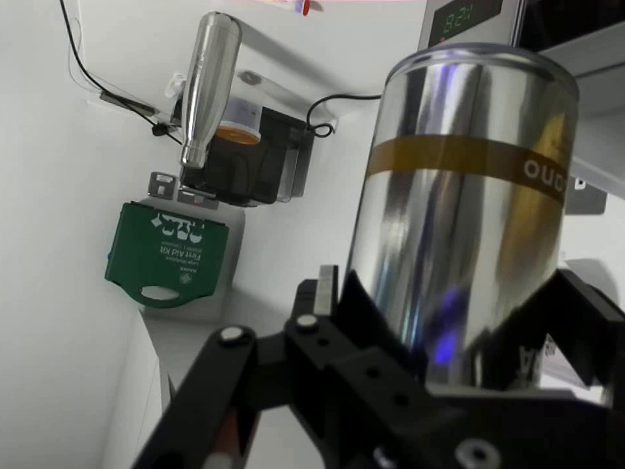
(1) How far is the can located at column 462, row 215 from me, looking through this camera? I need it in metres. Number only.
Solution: 0.129
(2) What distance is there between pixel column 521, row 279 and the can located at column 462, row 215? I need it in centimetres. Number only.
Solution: 2.6
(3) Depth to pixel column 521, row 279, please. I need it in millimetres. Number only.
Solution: 129
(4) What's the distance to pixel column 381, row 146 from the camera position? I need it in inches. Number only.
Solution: 5.9
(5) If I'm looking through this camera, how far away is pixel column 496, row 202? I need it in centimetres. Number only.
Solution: 12.8
